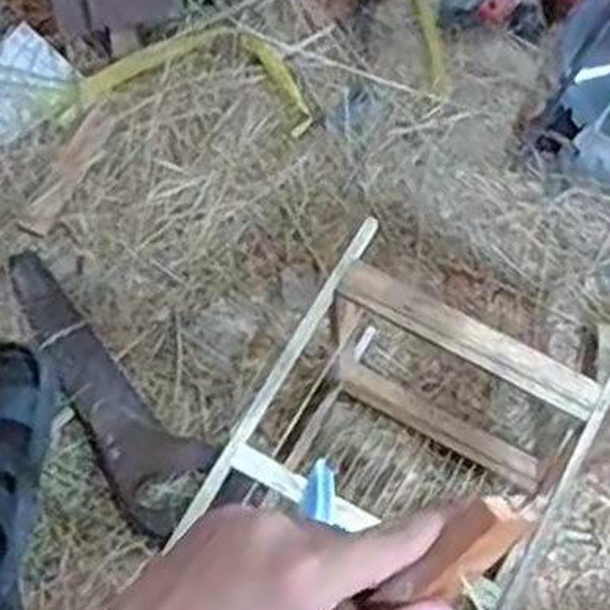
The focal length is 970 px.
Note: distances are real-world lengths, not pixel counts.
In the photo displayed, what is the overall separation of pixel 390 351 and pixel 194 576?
1.992ft

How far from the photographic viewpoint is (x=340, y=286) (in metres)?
0.702

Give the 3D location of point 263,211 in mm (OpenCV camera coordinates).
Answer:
(-41, -96, 1001)

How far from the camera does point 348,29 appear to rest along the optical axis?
1.097 m

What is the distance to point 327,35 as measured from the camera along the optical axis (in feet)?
3.584

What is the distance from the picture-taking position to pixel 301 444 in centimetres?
88.3

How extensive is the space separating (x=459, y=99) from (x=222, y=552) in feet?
2.639

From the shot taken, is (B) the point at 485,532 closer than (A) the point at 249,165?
Yes

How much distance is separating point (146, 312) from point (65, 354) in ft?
0.282

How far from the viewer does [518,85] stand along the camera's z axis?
1063mm

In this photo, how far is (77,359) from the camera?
3.066 feet

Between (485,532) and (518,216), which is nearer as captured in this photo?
(485,532)

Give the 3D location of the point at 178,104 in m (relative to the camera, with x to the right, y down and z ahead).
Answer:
(-0.133, -0.214, 1.050)

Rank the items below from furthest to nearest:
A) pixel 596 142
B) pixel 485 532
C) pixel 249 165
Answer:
pixel 249 165
pixel 596 142
pixel 485 532

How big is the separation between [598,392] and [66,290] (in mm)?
545

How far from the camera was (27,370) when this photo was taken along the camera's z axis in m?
0.876

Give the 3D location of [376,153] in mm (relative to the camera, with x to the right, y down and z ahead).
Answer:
(76, -161, 1021)

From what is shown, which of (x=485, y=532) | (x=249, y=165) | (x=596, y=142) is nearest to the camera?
(x=485, y=532)

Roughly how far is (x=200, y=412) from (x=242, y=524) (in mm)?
588

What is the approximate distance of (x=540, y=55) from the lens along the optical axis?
106.0cm

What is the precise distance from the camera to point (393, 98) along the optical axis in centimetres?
104.9

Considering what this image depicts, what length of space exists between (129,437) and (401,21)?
1.826 feet
